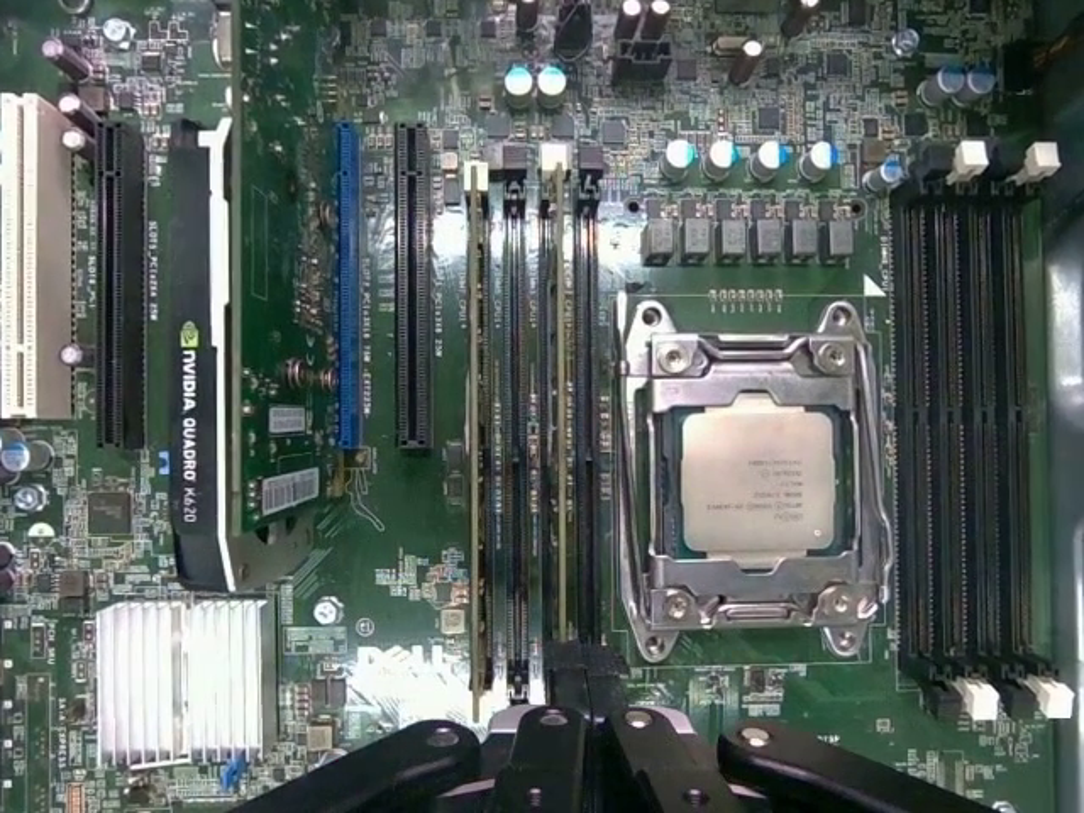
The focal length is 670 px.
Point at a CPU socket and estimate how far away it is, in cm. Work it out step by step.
Pixel: (754, 520)
Opposite edges: (619, 478), (881, 478)
Size in the image = 881 - 619 = 262 px
Physical size ≈ 7.5 cm
Depth = focal length · physical size / size in the image = 670 · 7.5 / 262 = 19.2 cm
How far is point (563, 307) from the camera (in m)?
0.19
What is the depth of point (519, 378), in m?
0.19
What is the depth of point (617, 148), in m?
0.19
